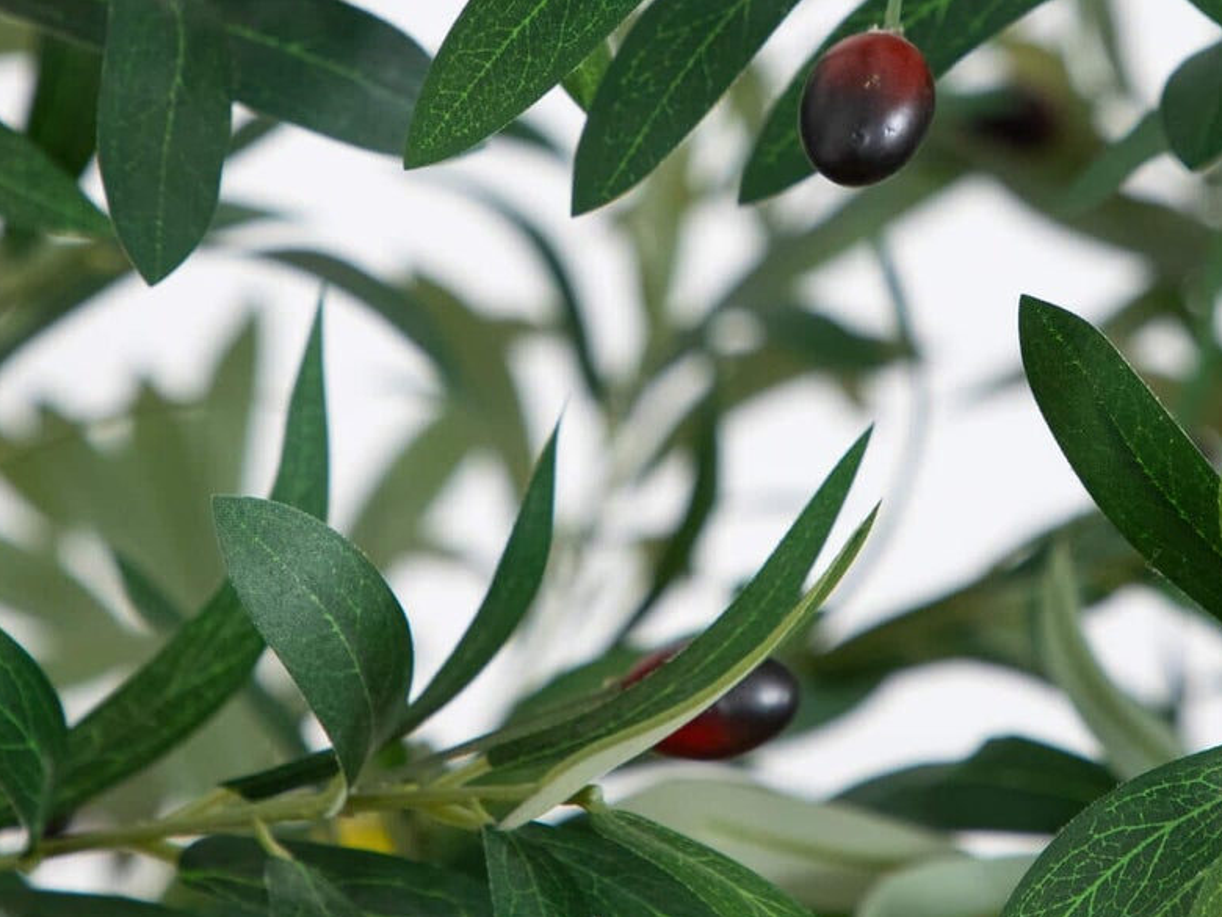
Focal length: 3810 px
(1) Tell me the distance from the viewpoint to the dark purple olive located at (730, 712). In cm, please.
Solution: 45.9
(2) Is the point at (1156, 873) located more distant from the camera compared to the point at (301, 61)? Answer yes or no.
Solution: no
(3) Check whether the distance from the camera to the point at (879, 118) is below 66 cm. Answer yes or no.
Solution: yes
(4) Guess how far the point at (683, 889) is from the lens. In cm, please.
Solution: 45.8
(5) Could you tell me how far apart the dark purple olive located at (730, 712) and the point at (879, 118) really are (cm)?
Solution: 8.2
